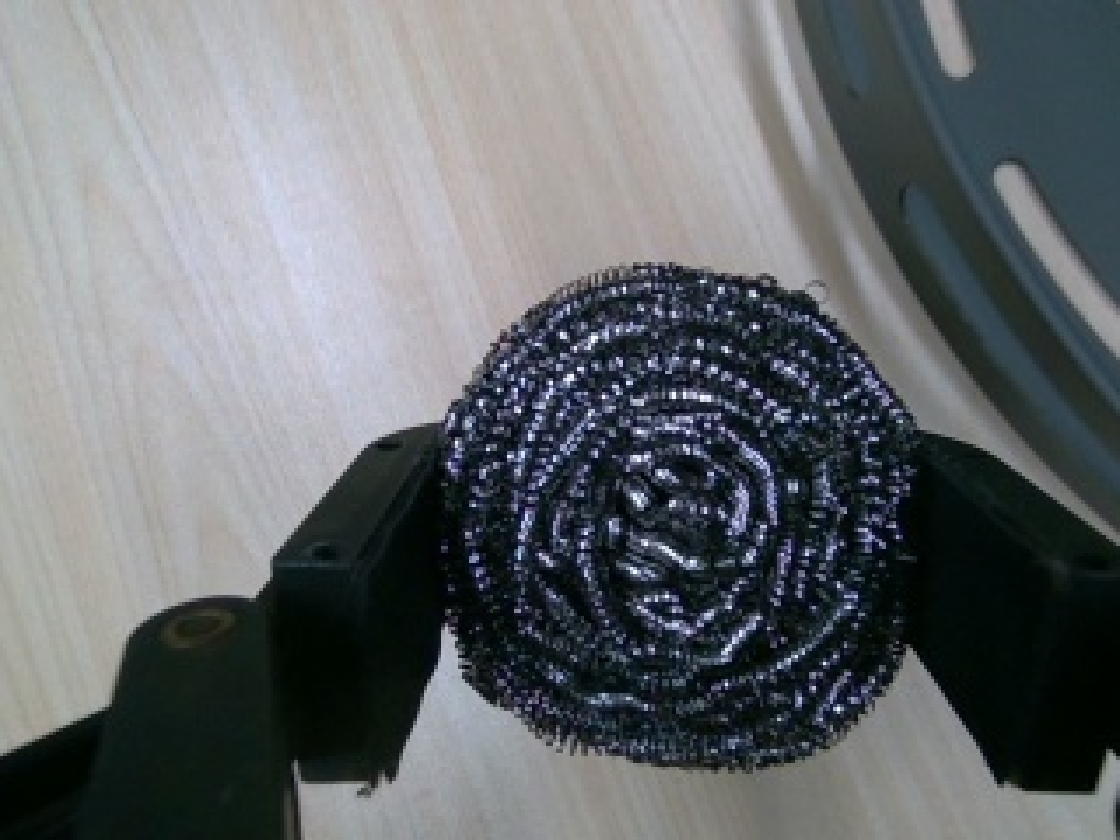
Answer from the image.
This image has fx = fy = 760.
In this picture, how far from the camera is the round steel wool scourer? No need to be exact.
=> 7cm
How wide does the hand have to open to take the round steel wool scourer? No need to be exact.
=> 5cm
